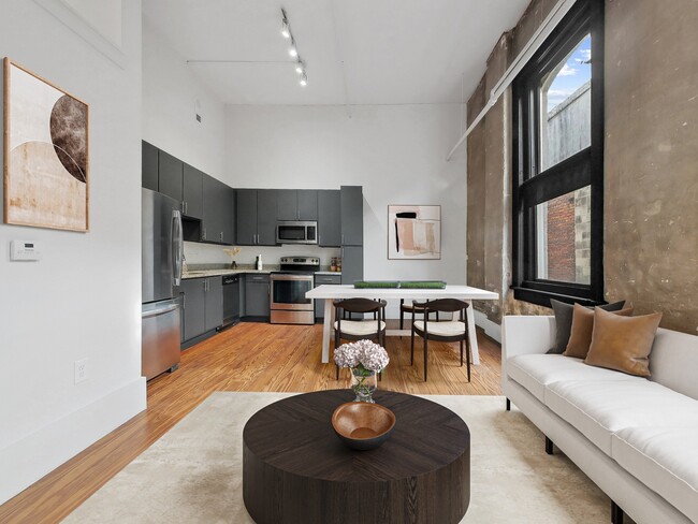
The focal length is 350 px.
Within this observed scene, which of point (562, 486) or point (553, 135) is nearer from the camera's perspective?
point (562, 486)

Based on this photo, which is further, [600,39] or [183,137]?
[183,137]

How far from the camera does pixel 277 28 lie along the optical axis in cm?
405

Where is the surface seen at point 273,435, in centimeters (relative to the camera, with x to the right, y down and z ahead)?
(-32, 72, 146)

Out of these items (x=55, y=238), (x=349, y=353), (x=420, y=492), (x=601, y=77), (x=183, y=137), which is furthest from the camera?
(x=183, y=137)

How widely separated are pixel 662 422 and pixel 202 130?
5.91 metres

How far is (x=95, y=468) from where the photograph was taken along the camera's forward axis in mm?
1832

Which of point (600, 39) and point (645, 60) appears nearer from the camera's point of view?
point (645, 60)

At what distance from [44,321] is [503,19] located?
4.99 metres

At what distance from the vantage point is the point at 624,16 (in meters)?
2.48

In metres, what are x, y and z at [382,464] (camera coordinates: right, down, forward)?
(0.12, 0.73, 1.25)

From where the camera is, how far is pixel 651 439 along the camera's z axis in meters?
1.26

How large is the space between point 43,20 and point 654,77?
353 cm

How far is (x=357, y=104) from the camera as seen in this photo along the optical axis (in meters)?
6.12

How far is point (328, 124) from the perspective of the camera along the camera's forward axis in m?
6.17

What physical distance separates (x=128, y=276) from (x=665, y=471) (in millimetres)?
2938

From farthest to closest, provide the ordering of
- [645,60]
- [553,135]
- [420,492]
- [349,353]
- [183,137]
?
[183,137] → [553,135] → [645,60] → [349,353] → [420,492]

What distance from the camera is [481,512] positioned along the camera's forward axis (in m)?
1.49

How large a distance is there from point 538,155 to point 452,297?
2.06 meters

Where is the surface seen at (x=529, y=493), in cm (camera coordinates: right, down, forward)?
(84, 107, 162)

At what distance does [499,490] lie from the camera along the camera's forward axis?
1637 mm

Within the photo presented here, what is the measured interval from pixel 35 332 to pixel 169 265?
5.04 feet

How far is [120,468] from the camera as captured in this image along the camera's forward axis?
1823 millimetres
